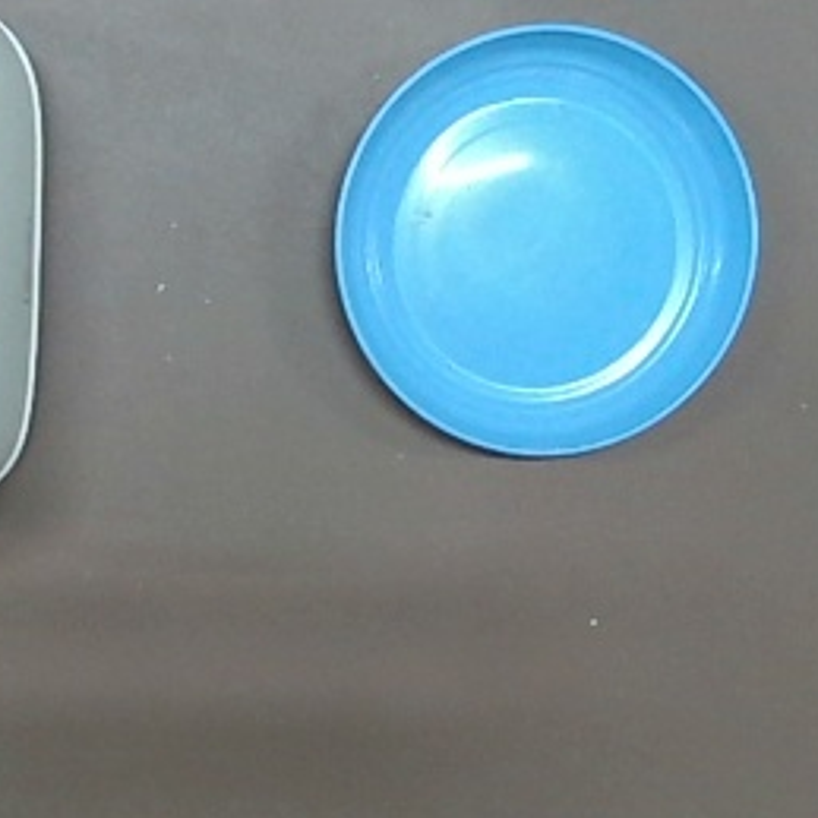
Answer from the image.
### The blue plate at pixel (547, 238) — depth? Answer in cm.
roughly 58.0 cm

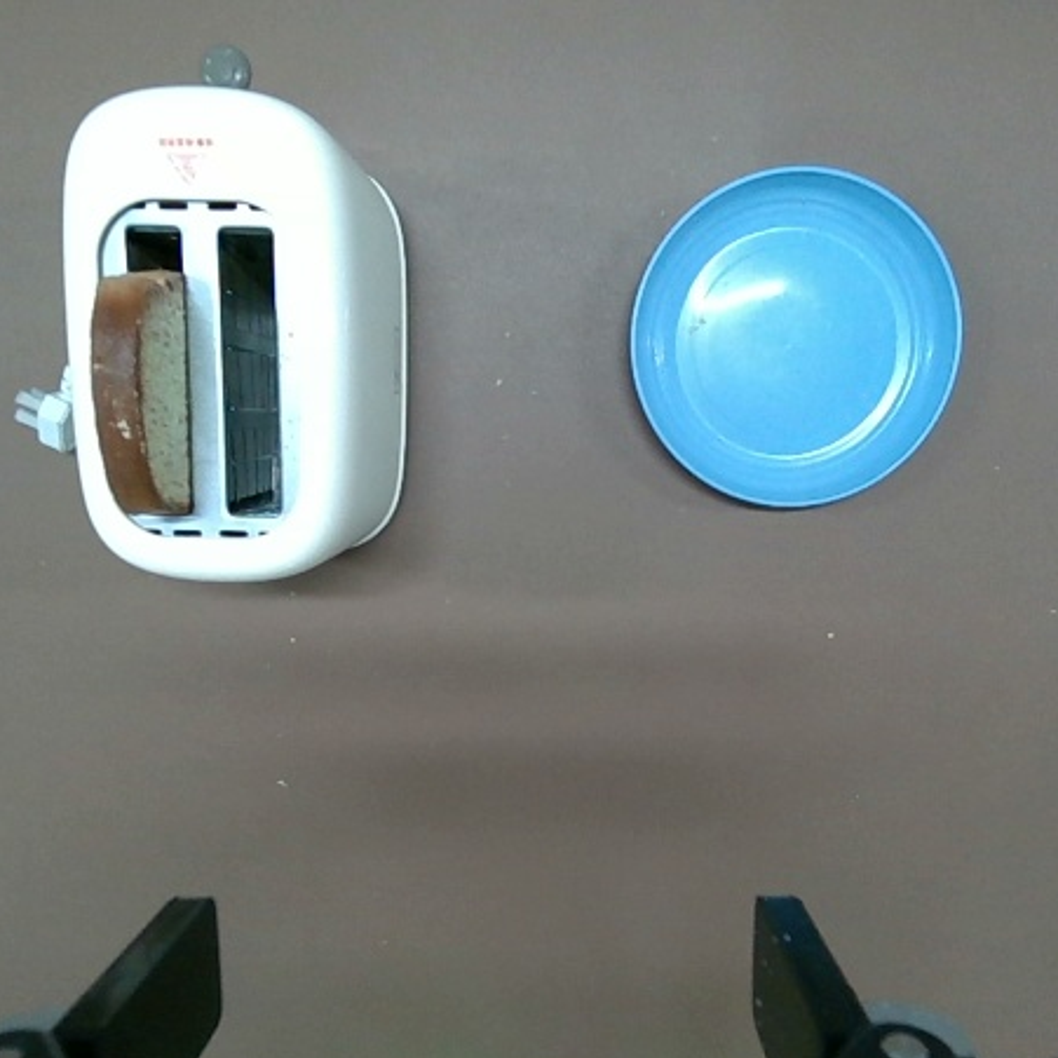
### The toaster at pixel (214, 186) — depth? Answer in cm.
roughly 39.7 cm

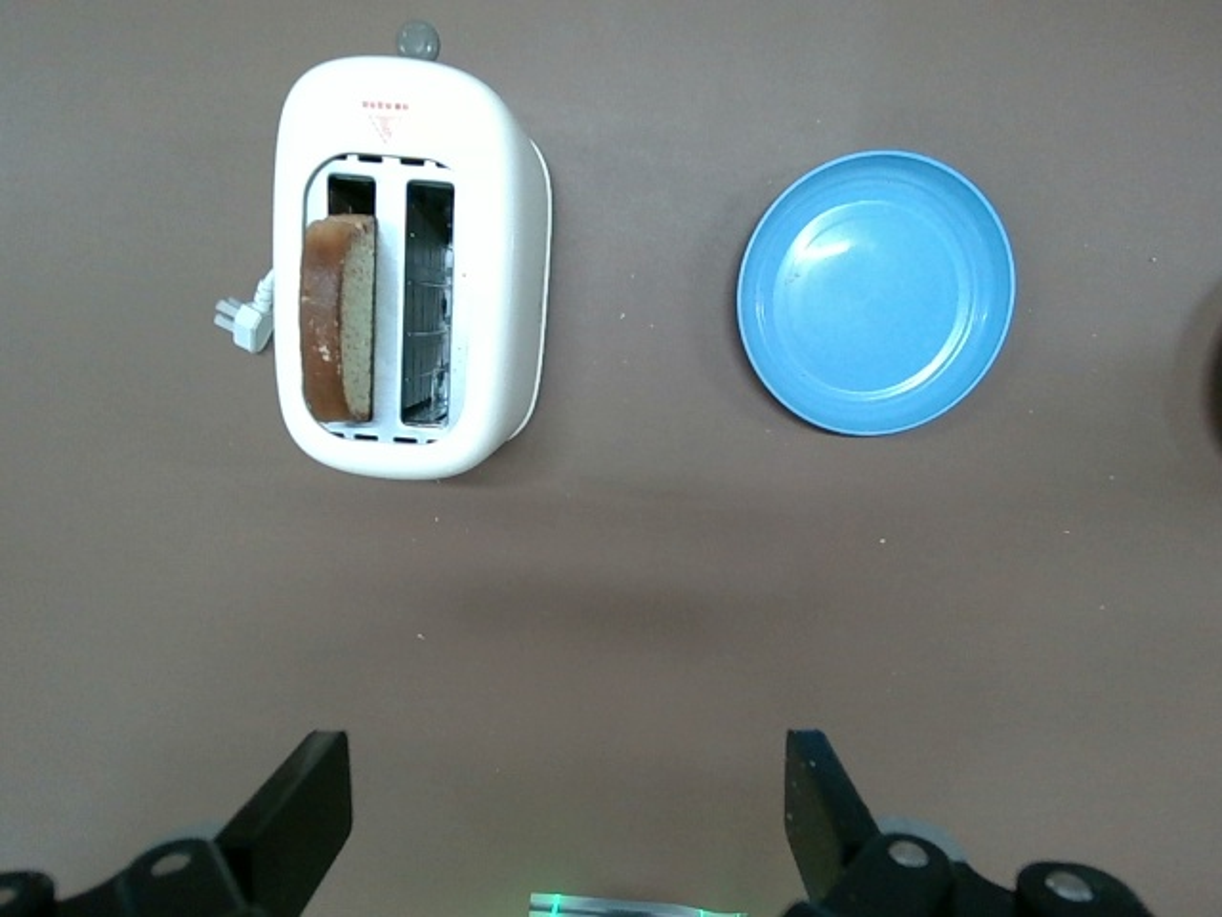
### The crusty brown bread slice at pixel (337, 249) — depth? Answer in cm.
roughly 34.4 cm

